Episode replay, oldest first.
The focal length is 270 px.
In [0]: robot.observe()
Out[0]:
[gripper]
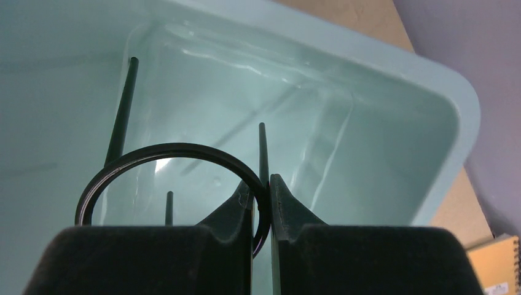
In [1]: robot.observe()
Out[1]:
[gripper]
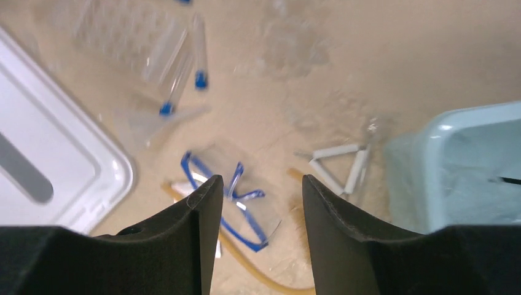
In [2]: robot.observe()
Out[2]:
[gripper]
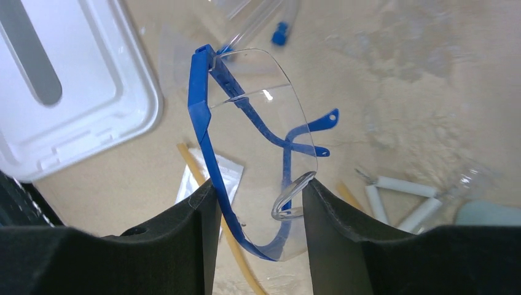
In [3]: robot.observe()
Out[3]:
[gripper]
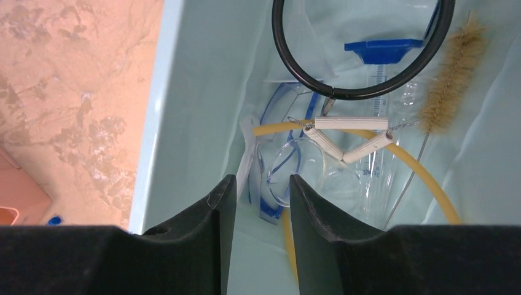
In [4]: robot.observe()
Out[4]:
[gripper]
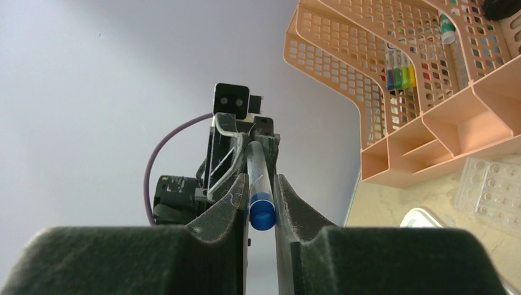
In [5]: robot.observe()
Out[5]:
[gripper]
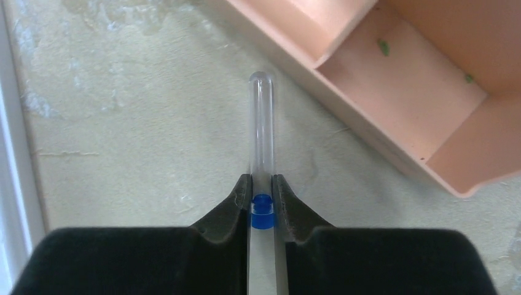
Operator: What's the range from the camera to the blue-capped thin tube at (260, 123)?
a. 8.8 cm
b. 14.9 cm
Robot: b
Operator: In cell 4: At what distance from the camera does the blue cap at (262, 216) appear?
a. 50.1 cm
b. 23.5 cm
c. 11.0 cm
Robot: c
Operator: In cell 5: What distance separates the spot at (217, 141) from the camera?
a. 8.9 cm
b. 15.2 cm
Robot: b
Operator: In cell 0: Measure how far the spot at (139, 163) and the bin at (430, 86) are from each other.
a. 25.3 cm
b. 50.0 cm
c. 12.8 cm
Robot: c
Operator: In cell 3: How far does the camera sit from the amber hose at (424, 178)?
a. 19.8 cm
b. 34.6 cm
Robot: a
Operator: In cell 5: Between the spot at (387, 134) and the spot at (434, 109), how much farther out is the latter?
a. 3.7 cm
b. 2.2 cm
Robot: a
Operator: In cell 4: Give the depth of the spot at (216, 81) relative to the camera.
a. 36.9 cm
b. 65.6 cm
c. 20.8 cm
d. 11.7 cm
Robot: b
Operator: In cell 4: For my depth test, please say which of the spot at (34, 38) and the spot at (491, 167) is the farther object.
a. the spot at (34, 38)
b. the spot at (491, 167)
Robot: a
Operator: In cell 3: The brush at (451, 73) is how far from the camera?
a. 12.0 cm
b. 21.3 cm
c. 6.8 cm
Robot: b
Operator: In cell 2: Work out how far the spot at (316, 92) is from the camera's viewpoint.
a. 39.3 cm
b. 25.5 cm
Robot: b
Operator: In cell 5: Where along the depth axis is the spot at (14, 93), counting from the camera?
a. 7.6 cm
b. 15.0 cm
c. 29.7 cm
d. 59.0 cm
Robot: b
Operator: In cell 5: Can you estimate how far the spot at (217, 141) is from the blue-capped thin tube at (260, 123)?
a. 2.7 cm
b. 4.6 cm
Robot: a
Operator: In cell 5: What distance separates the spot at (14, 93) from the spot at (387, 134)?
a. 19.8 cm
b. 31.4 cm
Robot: a
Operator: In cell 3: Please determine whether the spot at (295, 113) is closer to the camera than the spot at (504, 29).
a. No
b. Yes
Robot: a
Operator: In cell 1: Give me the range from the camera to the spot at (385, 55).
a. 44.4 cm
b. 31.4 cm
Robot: b
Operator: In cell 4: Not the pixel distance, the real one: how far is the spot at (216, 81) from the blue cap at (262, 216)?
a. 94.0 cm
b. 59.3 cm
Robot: b
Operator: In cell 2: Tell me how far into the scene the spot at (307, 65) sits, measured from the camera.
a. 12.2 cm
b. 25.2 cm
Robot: b
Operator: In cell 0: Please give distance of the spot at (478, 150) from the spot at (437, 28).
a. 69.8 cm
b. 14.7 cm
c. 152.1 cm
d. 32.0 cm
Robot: b
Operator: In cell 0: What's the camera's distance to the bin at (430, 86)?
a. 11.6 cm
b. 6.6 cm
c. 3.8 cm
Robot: a
